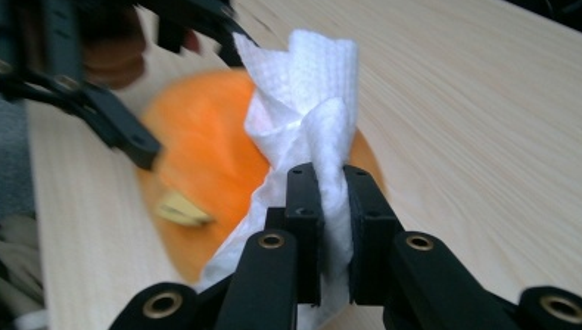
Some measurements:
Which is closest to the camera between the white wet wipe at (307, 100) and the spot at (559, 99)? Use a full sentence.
Between the white wet wipe at (307, 100) and the spot at (559, 99), the one more in the foreground is the white wet wipe at (307, 100).

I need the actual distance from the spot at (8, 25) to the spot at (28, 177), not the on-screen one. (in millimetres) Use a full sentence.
As the crow flies, the spot at (8, 25) to the spot at (28, 177) is 1196 mm.

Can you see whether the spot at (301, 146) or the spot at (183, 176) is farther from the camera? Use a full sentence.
Of the pair the spot at (301, 146) and the spot at (183, 176), the one farther out is the spot at (183, 176).

